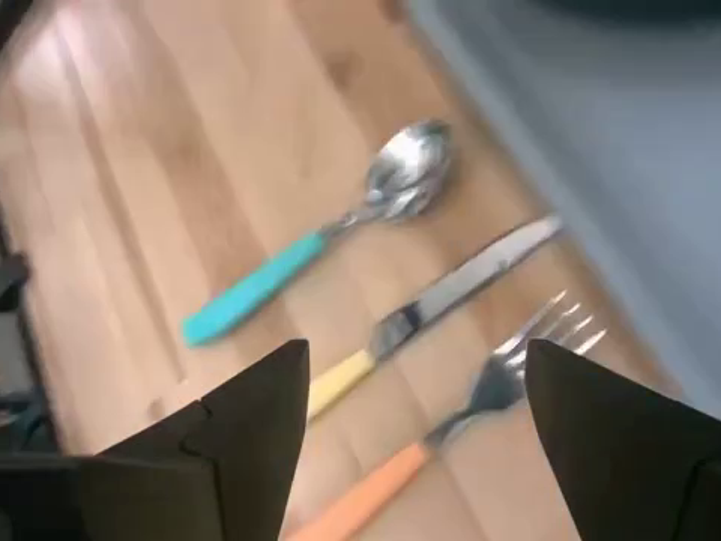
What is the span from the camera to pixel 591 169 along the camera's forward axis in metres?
0.199

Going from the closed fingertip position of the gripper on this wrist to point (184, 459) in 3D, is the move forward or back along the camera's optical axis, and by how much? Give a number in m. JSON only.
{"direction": "back", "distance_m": 0.052}

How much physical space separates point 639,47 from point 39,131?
1.491 ft

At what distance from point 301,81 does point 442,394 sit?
7.54 inches

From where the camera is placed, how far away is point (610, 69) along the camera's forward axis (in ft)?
0.654

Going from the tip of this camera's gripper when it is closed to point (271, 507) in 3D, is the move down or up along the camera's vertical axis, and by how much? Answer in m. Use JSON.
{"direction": "down", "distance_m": 0.020}

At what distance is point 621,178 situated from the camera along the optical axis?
19.4cm

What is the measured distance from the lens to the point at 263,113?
11.71 inches

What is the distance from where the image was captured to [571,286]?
0.203m

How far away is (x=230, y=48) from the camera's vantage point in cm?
31.6

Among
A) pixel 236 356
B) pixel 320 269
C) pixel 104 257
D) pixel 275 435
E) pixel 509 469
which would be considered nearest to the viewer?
pixel 275 435

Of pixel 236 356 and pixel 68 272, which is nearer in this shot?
pixel 236 356

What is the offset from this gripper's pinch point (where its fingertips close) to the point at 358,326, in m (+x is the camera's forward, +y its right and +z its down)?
(0.144, -0.014, 0.010)

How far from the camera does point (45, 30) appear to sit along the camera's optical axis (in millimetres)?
434

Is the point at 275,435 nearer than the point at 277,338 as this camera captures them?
Yes

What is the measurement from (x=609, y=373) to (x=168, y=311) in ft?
0.964

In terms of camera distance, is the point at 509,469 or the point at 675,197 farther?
the point at 509,469

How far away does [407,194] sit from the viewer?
230 mm

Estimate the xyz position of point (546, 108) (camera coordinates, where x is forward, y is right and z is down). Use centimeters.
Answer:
(21.0, 8.1, -7.0)

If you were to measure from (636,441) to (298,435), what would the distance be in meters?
0.058

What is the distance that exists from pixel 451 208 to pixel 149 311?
22.1cm

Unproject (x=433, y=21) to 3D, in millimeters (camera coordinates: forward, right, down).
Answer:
(222, 33, -114)

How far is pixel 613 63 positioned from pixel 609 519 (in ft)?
0.616

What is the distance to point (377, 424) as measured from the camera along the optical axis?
243 mm

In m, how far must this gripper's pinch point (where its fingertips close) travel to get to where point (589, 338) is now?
0.121

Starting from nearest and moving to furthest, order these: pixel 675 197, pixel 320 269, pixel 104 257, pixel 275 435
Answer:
pixel 275 435 → pixel 675 197 → pixel 320 269 → pixel 104 257

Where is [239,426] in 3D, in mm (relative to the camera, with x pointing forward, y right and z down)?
(67, -16, 21)
